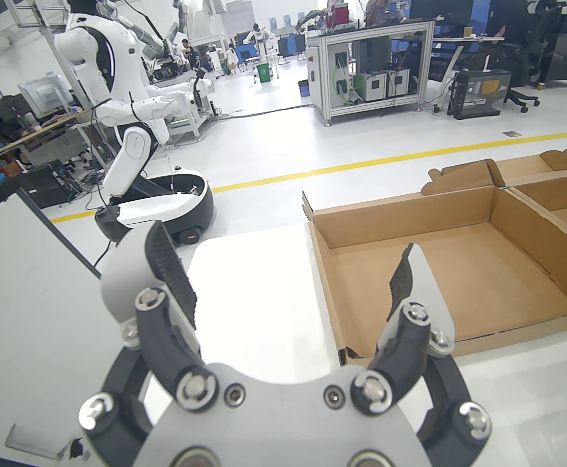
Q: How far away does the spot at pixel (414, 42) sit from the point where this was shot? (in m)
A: 2.676m
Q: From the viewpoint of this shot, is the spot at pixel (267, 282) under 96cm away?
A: yes
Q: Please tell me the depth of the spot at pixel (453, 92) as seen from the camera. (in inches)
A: 98.1in
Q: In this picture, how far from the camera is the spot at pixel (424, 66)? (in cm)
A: 251.2cm
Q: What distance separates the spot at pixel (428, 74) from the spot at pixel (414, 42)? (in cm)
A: 48.8cm
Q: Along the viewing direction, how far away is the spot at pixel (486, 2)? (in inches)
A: 93.3in
